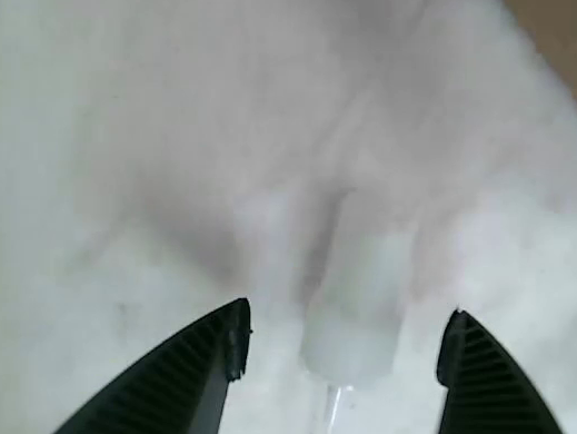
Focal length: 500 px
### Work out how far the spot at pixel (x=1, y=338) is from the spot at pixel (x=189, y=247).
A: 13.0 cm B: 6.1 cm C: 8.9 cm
B

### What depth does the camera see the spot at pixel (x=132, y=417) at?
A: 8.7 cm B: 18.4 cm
A

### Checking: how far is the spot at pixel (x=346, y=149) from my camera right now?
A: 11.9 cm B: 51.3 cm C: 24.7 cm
A

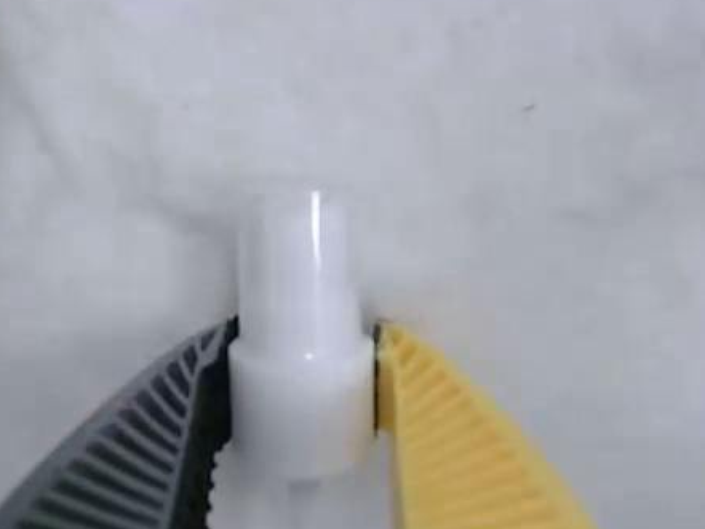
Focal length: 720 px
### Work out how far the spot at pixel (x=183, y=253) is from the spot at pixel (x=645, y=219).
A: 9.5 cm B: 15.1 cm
A

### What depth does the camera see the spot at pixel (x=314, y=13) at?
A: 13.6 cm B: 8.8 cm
A

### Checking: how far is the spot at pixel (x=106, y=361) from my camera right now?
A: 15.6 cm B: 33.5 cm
A

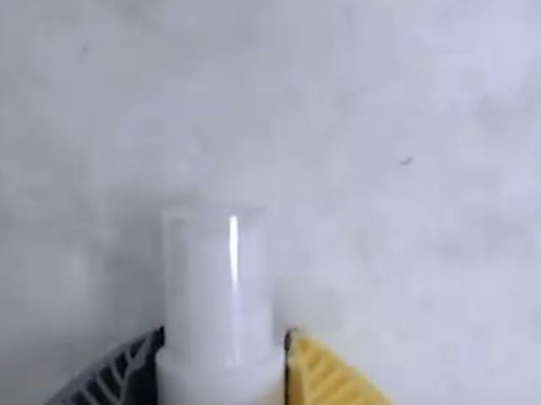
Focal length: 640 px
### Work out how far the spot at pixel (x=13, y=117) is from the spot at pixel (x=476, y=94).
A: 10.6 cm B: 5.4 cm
A

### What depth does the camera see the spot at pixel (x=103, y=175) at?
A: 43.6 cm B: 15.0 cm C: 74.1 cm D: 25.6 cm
B

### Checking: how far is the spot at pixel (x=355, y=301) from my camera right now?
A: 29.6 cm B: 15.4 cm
B

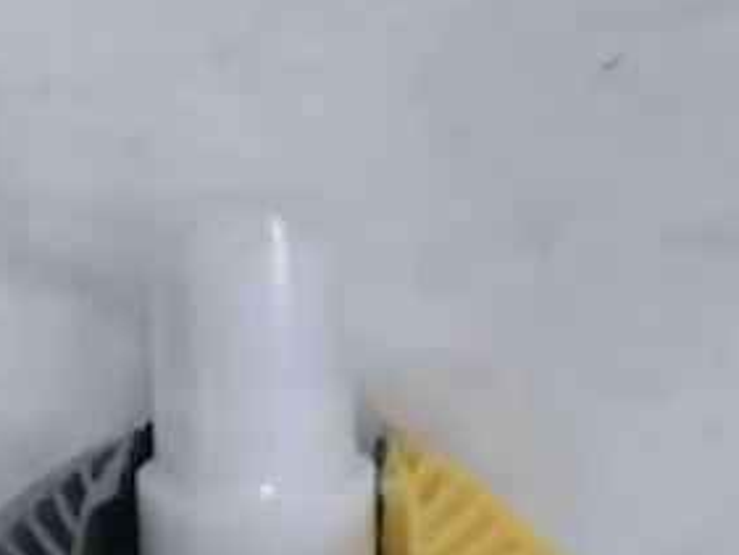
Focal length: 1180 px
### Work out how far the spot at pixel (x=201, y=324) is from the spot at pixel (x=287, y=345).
0.9 cm

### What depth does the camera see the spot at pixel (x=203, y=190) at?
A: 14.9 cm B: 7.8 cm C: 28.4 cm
A

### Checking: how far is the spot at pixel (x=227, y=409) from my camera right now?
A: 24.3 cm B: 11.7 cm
B

